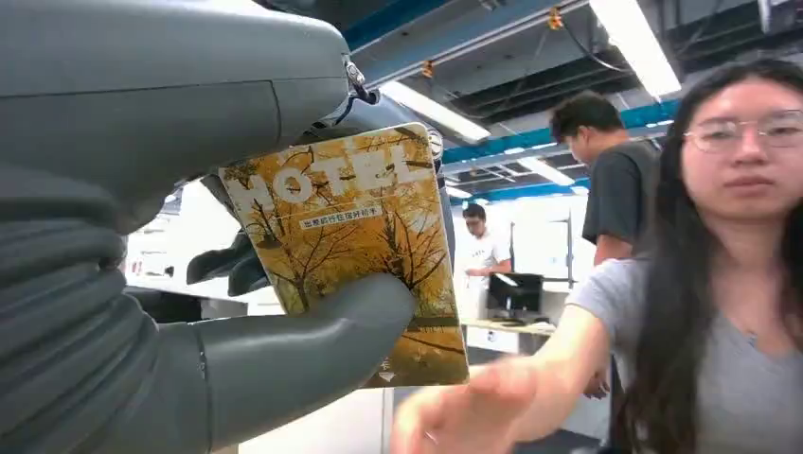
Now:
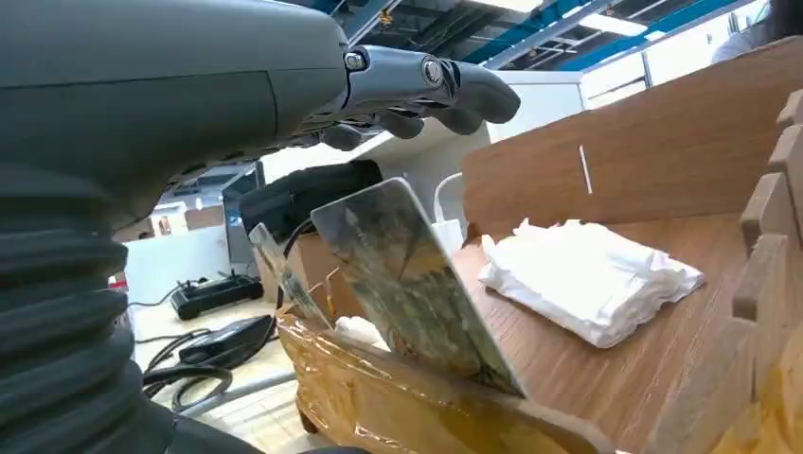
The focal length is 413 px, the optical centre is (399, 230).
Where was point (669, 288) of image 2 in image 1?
out of view
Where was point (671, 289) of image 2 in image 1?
out of view
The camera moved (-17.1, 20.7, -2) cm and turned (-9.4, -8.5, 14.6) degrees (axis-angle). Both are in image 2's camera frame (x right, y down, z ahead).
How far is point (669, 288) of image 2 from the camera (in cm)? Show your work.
In image 1: out of view, so can't triangulate
Depth ≈ 13.5 cm
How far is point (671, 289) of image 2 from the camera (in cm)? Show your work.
In image 1: out of view, so can't triangulate
Depth ≈ 13.5 cm
